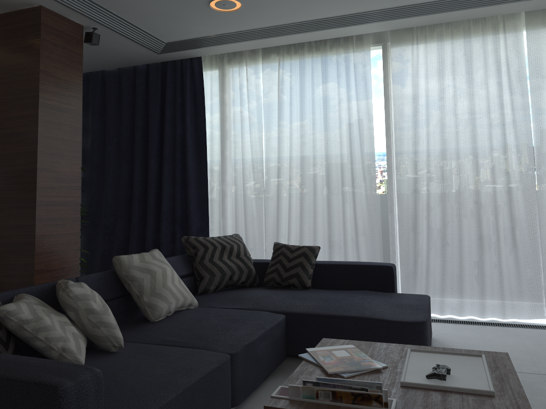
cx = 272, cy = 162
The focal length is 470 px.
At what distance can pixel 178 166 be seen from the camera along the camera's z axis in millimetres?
4970

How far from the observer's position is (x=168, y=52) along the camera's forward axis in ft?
15.7

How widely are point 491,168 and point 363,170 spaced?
1080mm

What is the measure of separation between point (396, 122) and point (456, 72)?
669mm

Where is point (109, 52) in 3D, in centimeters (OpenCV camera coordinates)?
(-166, -111, 479)

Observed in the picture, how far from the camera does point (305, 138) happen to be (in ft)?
15.1

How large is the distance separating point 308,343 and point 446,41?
2.88 meters

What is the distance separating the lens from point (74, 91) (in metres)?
3.93

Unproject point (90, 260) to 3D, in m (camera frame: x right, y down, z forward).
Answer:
(-2.04, 1.10, 5.28)

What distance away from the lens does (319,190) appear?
4544 millimetres

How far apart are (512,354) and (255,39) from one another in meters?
3.27

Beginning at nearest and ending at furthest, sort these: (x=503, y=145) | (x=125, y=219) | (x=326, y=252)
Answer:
(x=503, y=145) → (x=326, y=252) → (x=125, y=219)

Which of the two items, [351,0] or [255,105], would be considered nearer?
[351,0]

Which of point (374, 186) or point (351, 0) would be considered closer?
point (351, 0)

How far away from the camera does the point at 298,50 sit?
474 centimetres

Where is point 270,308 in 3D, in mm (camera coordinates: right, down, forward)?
(-16, 953, 3081)

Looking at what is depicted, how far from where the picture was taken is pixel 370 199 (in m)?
4.35

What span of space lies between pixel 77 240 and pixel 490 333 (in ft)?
10.8

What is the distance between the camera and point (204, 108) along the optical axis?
4.94 meters

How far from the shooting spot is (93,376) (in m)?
1.41

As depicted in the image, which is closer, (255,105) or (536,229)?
(536,229)

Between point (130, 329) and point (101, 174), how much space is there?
3.08 m

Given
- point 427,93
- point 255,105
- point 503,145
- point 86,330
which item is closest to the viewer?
point 86,330
